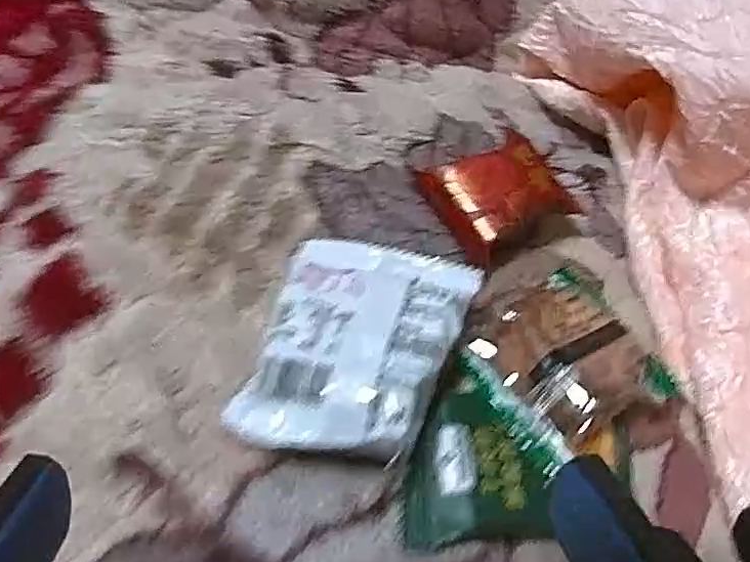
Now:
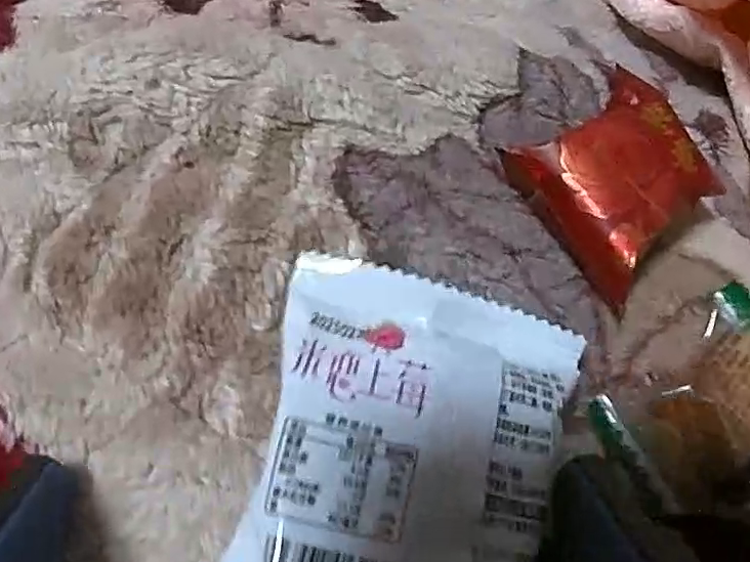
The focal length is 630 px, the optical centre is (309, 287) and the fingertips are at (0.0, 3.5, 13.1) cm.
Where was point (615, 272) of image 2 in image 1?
[480, 247]
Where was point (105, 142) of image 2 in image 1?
[168, 143]
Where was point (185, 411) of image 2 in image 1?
[199, 285]
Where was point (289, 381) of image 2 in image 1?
[289, 285]
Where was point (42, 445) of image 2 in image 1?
[111, 291]
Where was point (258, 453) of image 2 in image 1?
[242, 311]
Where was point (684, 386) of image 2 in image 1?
[513, 313]
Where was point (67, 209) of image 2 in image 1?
[142, 176]
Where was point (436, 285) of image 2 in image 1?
[365, 242]
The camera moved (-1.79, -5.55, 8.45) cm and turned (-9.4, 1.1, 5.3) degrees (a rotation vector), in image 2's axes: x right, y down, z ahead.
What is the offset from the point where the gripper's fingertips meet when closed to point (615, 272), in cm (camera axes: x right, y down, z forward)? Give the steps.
In image 1: (480, 247)
Lens distortion: too large to triangulate
Estimated depth ~ 14.1 cm
Right of the camera ~ 7.5 cm
Down from the camera ~ -0.4 cm
Offset = (right, down, depth) - fingertips = (7.5, -0.4, 14.1) - (0.0, 3.5, 13.1) = (7.5, -3.9, 1.0) cm
Between the fingers? no
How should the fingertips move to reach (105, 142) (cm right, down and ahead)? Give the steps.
In image 1: (168, 143)
Lens distortion: small
With the camera's turn undone = (168, 143) rotated by (9.4, -1.1, -5.3) degrees = (129, 43)
Parallax in y = 43 - 142 = -99 px
Pixels from centre = 43 - 287 = -244 px
Depth = (focal length * move down - pixels from centre * move ahead) / parallax = (630 * (-5.55) - (-244) * 8.45) / (-99) = (-3496.5 - (-2061.8)) / (-99) = -1434.7 / (-99) = 14.5 cm
Right of the camera ~ -5.0 cm
Down from the camera ~ -3.5 cm
Offset = (right, down, depth) - fingertips = (-5.0, -3.5, 14.5) - (0.0, 3.5, 13.1) = (-5.0, -7.0, 1.4) cm
Between the fingers? no
